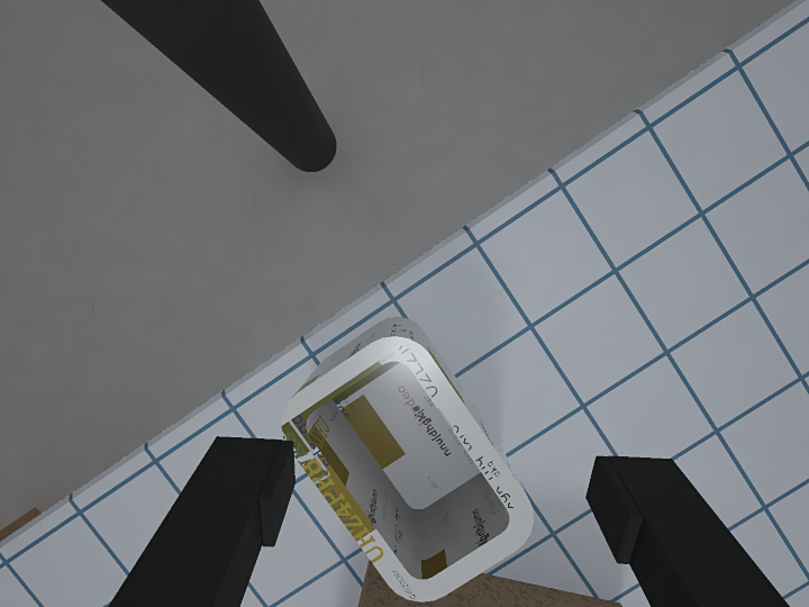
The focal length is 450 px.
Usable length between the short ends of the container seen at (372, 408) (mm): 62mm
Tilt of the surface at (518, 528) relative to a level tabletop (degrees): 0 degrees
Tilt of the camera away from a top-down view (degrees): 5 degrees
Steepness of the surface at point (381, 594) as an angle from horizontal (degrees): 90 degrees
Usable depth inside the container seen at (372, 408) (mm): 38mm
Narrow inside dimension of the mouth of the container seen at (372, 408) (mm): 35mm
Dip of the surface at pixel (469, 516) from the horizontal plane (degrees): 90 degrees
